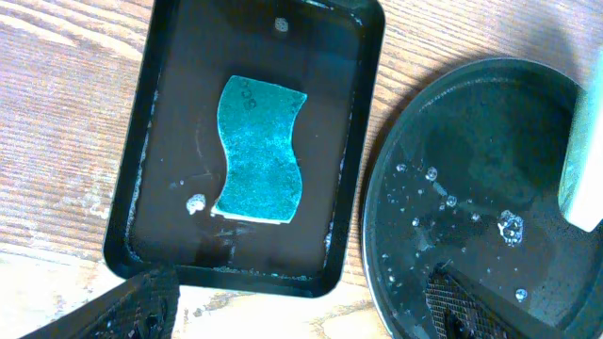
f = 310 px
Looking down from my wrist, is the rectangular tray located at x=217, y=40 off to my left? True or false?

True

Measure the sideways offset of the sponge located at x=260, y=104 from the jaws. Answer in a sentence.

For the fingers to line up with the sponge located at x=260, y=104, the hand should shift 3.9cm left.

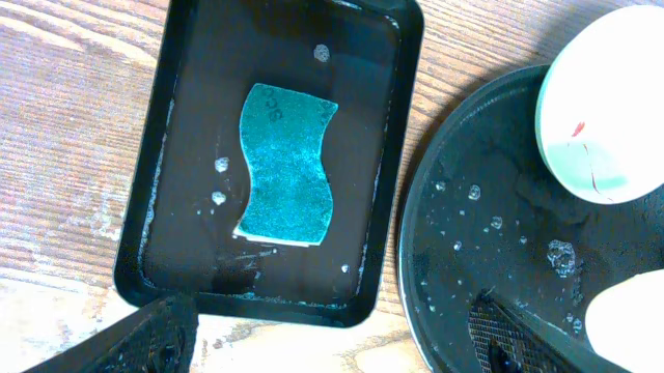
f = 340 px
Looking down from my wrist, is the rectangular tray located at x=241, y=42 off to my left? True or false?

True

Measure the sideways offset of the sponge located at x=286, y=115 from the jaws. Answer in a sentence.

For the fingers to line up with the sponge located at x=286, y=115, the hand should shift 3.9cm left.

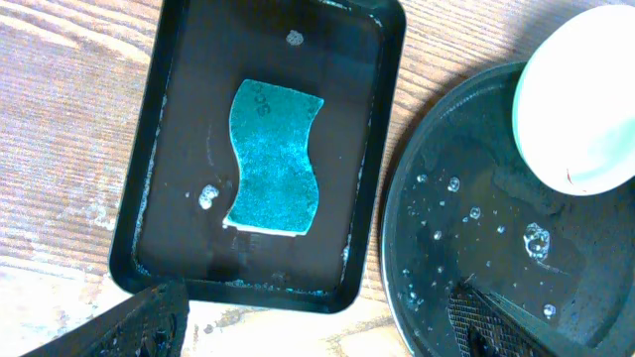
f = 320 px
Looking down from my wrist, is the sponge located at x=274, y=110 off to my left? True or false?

True

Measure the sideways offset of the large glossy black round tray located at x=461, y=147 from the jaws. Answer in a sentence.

For the fingers to line up with the large glossy black round tray located at x=461, y=147, the hand should shift 14.4cm right.

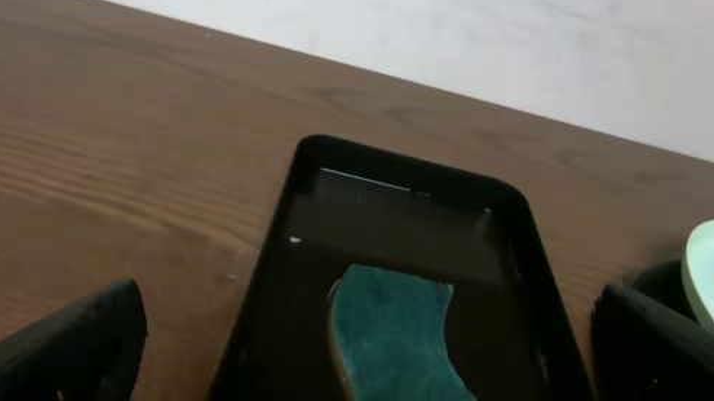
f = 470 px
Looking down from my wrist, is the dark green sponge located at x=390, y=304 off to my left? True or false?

False

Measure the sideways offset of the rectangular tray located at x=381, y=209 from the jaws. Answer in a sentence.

For the fingers to line up with the rectangular tray located at x=381, y=209, the hand should shift 0.9cm right.

